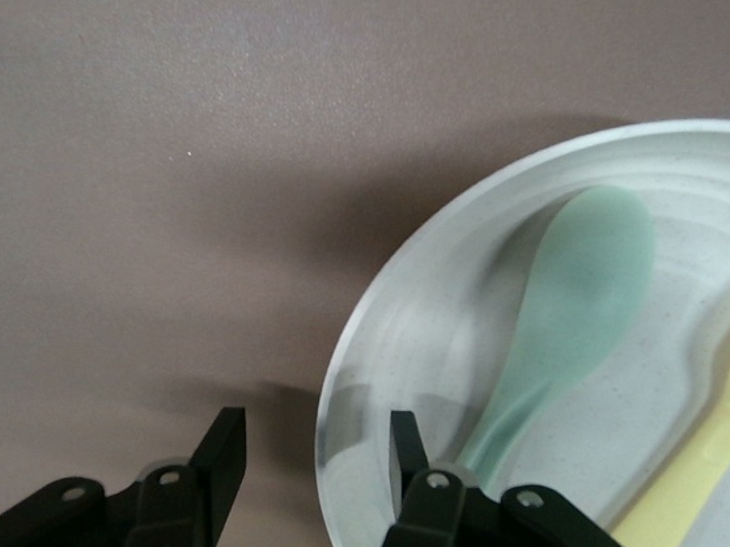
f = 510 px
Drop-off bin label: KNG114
If I'm looking through this camera, how far away is the plate at (436, 300)? Answer in m. Digits only.
=> 0.161
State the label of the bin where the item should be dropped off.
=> KNG114
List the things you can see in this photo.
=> A white plate holding a pale green spoon and a partly visible yellow utensil, on a brownish surface, with black gripper jaws at the bottom.
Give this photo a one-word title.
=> Tableware
In this picture, how far from the camera is the point at (697, 475)? Answer in m. Digits only.
=> 0.177
What is the distance between the camera and the spoon at (567, 325)? Answer in m. Digits only.
=> 0.157
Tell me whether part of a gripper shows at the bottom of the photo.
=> Yes, it does.
Give me the range from the camera to the surface at (432, 271). Answer in m. Digits only.
=> 0.156
